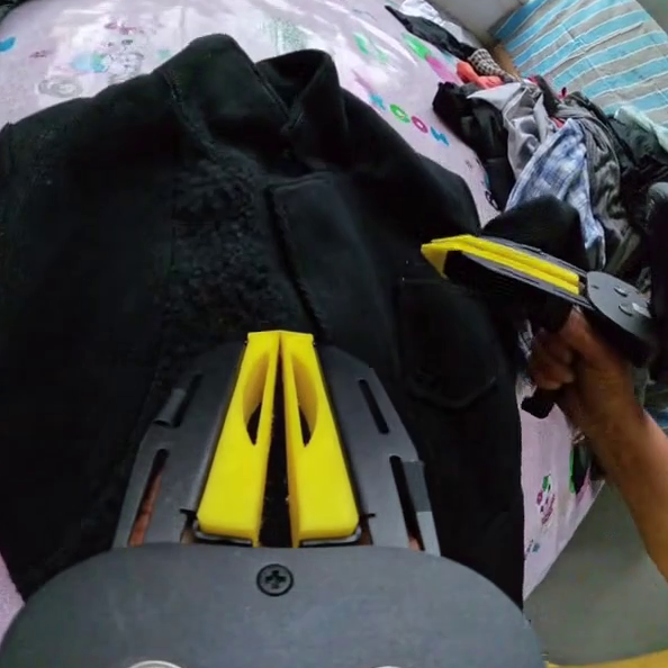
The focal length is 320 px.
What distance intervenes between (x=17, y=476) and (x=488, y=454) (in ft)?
1.242

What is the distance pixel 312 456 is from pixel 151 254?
0.496 feet

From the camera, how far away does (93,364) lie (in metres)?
0.128

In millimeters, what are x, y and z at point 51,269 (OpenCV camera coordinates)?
(-134, -33, 109)

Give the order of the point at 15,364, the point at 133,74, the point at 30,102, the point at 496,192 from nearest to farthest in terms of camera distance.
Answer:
the point at 15,364 → the point at 30,102 → the point at 133,74 → the point at 496,192

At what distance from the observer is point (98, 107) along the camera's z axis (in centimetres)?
12.3

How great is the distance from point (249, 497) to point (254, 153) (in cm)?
23.7

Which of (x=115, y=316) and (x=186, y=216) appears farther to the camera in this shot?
(x=186, y=216)

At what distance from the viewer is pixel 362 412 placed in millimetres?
90

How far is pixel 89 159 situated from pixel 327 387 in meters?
0.175

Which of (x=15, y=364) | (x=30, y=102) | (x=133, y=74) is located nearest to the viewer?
(x=15, y=364)

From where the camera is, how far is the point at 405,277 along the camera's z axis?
0.919ft

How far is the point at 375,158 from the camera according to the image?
270 mm

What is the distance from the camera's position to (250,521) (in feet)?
0.192

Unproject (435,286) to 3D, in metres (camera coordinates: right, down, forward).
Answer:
(0.093, -0.043, 0.282)

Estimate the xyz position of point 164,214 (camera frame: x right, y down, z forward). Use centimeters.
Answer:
(-10.2, -7.6, 16.7)

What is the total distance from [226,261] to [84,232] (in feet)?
0.283

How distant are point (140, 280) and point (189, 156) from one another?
0.315ft

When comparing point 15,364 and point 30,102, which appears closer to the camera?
point 15,364

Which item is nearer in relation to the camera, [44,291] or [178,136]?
[44,291]

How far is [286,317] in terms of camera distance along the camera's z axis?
0.650ft

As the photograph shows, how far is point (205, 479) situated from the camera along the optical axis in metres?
0.065

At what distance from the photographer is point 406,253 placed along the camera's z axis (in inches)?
11.18
